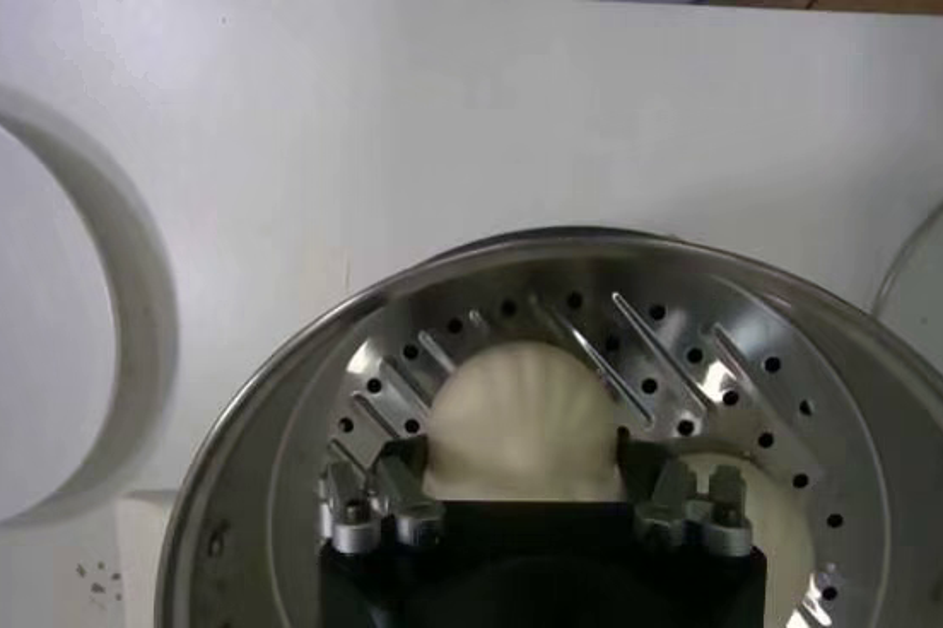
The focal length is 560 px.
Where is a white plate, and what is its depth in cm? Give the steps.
Position in the image: (29, 311)
Edge pixels: (30, 152), (30, 507)
Size in the image = 507 - 152 = 355 px
Physical size ≈ 26.8 cm
Depth = focal length · physical size / size in the image = 560 · 26.8 / 355 = 42.3 cm
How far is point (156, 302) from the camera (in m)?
0.401
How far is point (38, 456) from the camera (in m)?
0.423
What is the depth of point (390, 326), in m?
0.245
